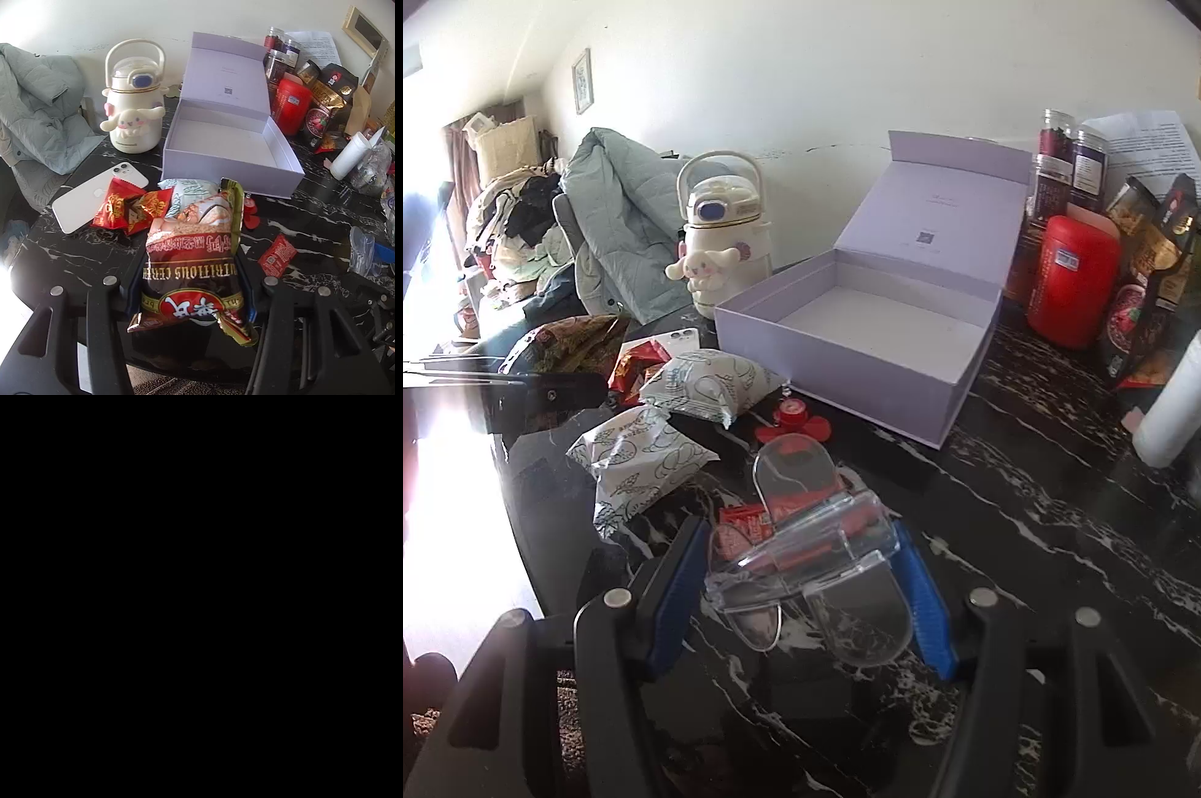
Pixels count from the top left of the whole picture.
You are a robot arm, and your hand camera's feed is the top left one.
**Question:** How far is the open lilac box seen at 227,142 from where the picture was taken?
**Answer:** The photo places the open lilac box seen at 227,142 at a depth of 0.389 m.

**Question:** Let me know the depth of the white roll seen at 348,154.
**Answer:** The distance between the lens and the white roll seen at 348,154 is 0.337 m.

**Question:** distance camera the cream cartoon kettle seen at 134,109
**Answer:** Measured from the camera, the cream cartoon kettle seen at 134,109 is 0.239 m away.

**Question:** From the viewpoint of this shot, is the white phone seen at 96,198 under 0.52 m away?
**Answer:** yes

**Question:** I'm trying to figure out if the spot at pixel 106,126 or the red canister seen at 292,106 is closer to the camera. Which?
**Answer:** Between the spot at pixel 106,126 and the red canister seen at 292,106, the one closer to the camera is the spot at pixel 106,126.

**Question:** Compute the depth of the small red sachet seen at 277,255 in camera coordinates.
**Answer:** From the lens, the small red sachet seen at 277,255 is about 0.222 m away.

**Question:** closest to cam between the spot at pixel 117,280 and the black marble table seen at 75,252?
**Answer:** In this photo, of the spot at pixel 117,280 and the black marble table seen at 75,252, the one closer to the camera is the spot at pixel 117,280.

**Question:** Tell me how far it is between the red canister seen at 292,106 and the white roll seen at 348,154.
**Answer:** Taking depth into account, the red canister seen at 292,106 and the white roll seen at 348,154 are 0.197 m apart.

